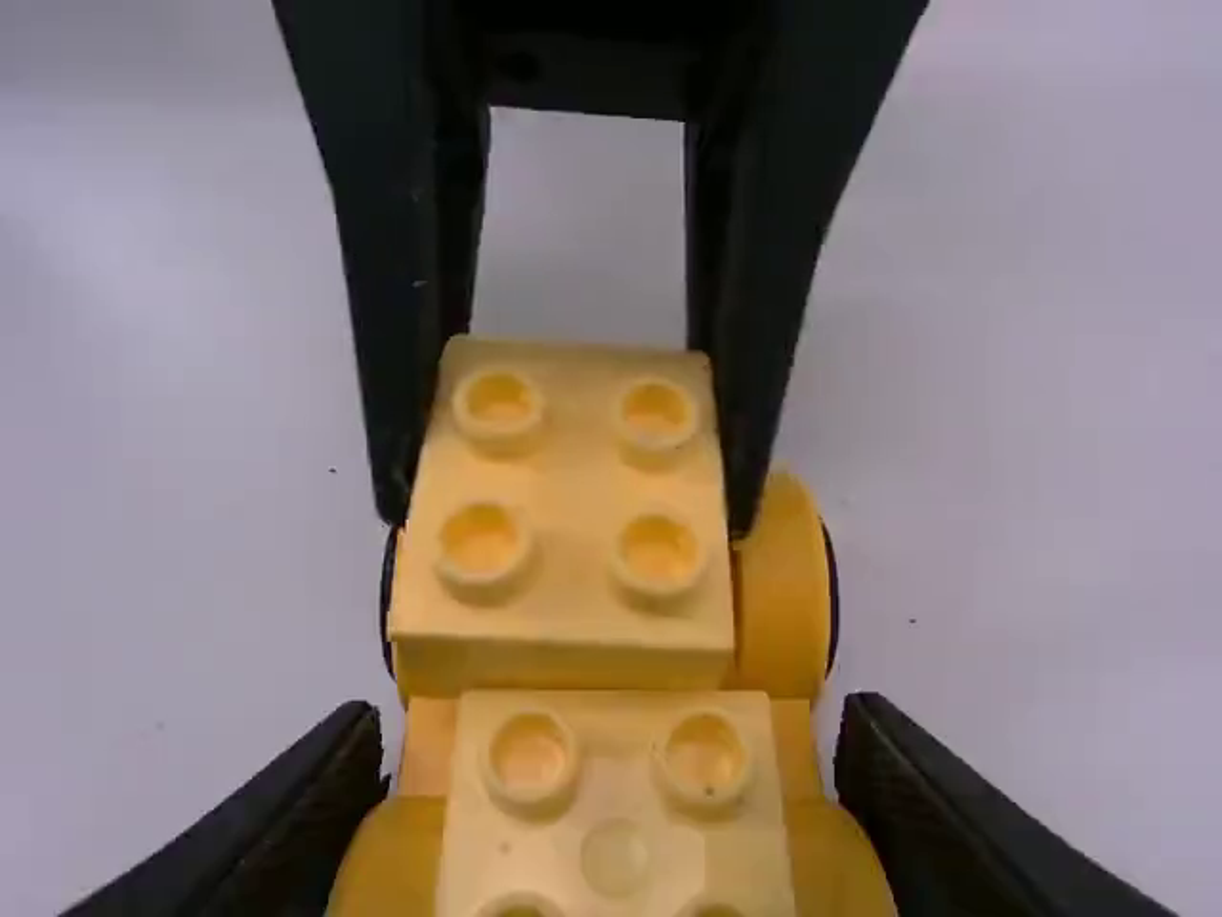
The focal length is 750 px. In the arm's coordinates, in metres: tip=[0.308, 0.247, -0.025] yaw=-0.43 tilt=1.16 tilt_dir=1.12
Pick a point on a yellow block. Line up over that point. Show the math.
Yellow block: at (558, 518)
Going straight down, the gripper lands at: (618, 741)
Error right in the image: about -0.007 m
Error up in the image: about 0.011 m
Image right, in the arm's axes = (cos(yaw), sin(yaw)) = (cos(-0.43), sin(-0.43)) = (0.909, -0.417)
Image up, in the arm's axes = (-sin(yaw), cos(yaw)) = (0.417, 0.909)
Move = error right * image right + error up * image up = -0.007 * (0.909, -0.417) + 0.011 * (0.417, 0.909) = (-0.002, 0.013) m
Goal = tip + move = (0.308, 0.247) + (-0.002, 0.013) = (0.306, 0.260) m
Distance to move = sqrt((-0.002)^2 + 0.013^2) = 0.013 m
Lined up already (within 0.02 m)? 0.013 < 0.02, so yes
